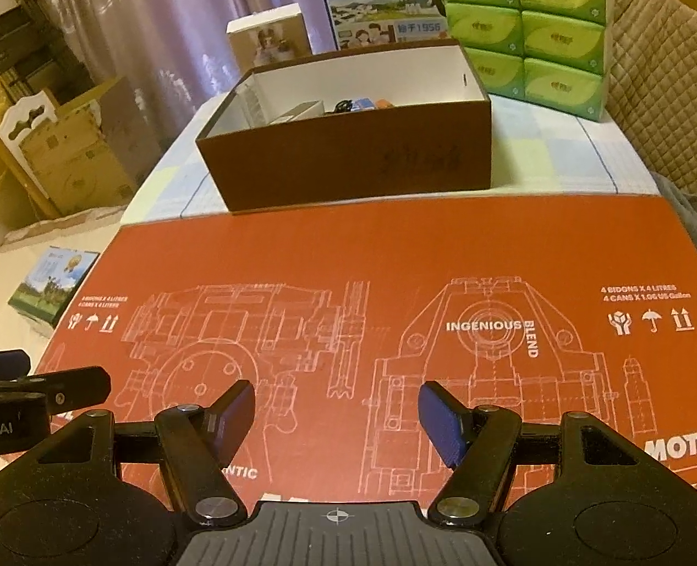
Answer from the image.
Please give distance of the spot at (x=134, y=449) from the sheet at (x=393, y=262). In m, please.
0.36
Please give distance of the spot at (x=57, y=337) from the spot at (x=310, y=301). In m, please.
0.35
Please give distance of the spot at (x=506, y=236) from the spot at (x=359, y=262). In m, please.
0.16
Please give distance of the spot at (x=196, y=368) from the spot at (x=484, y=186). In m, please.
0.38
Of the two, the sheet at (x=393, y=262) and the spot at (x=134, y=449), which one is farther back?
sheet at (x=393, y=262)
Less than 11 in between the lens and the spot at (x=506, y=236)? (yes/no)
no
